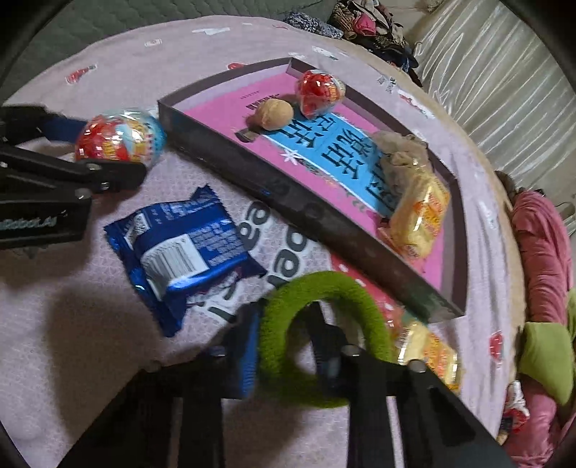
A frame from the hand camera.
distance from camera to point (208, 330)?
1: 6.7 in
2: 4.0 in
2

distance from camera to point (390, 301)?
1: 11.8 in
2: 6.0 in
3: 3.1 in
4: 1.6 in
2

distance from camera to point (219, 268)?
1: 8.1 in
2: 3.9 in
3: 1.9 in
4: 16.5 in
2

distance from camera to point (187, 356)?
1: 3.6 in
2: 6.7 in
1

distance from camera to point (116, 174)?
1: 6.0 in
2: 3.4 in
2

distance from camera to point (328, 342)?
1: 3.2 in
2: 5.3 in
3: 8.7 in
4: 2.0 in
1

